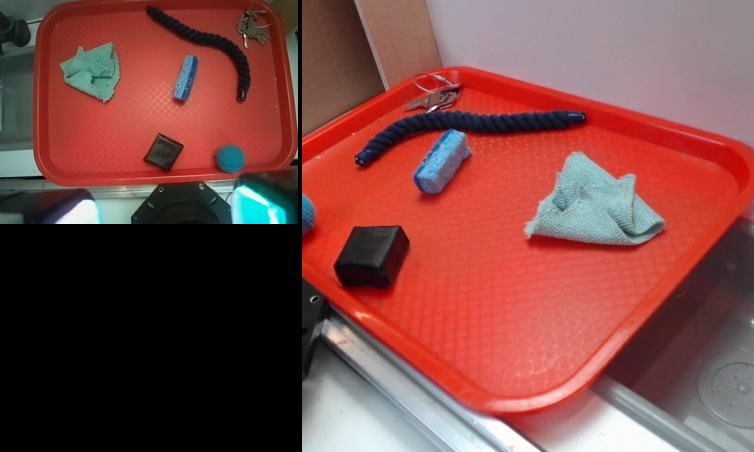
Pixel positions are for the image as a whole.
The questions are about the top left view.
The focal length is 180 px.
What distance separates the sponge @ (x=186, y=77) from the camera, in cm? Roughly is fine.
26
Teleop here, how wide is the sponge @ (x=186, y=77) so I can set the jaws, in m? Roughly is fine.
0.02
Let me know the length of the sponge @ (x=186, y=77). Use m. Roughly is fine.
0.07
